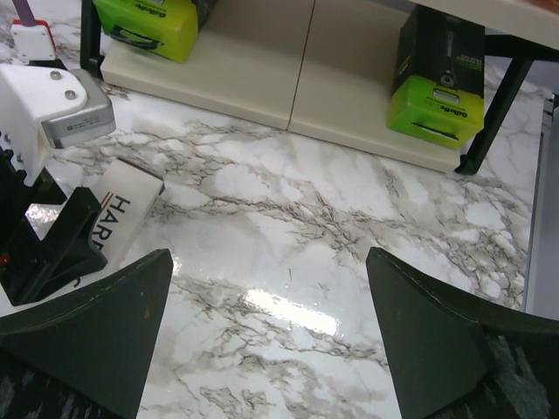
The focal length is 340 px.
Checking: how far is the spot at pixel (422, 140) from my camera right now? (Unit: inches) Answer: 17.5 in
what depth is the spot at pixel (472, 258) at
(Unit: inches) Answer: 17.2 in
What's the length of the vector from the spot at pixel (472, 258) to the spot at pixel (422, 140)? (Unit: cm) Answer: 16.6 cm
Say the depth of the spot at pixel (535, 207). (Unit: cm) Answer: 48.1 cm
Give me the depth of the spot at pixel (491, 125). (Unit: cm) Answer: 42.8 cm
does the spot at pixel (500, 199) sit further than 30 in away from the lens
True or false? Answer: false
